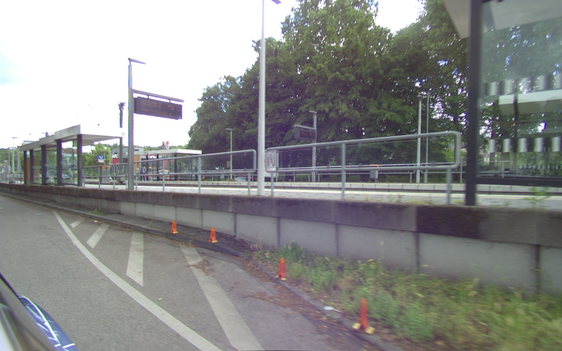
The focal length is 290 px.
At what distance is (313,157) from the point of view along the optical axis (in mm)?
36888

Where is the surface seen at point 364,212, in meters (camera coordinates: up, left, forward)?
(-0.53, -1.27, 4.19)

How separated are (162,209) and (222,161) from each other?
42.0m

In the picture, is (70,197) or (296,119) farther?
(296,119)

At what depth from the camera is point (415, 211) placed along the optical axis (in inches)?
148

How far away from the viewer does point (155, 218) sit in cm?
834

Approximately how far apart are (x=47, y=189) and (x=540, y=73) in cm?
2038

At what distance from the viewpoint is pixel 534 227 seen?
9.83ft

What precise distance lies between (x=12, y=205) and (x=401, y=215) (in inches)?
877

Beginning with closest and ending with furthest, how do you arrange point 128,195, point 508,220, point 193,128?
point 508,220 < point 128,195 < point 193,128

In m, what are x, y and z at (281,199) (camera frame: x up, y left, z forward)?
(-0.44, -0.09, 5.15)

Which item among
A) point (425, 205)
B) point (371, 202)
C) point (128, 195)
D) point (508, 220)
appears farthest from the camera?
point (128, 195)

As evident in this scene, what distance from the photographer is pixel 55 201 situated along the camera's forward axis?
51.0 feet

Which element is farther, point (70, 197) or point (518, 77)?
point (70, 197)

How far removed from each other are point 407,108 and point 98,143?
2135 centimetres

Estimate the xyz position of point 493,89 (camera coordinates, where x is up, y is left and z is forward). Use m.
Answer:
(0.95, -2.48, 3.34)

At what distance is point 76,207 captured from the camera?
13.2 meters

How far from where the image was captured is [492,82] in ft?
10.9

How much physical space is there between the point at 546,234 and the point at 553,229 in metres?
0.08

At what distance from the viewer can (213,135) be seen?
39.5 m

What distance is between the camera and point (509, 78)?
324 centimetres

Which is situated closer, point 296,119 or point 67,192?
point 67,192

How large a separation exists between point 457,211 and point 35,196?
23.4 metres
